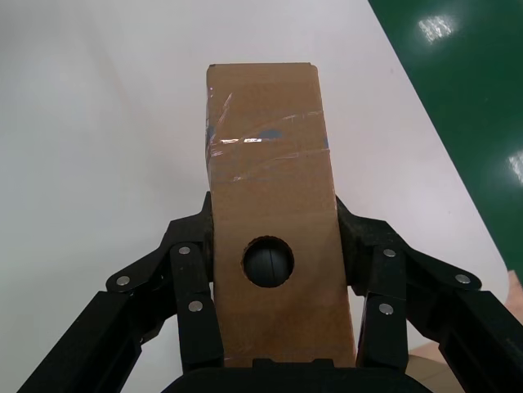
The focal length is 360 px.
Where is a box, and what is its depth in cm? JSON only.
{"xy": [283, 322], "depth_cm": 12.8}
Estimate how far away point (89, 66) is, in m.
0.387
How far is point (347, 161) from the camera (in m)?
0.367
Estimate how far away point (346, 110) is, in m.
0.382
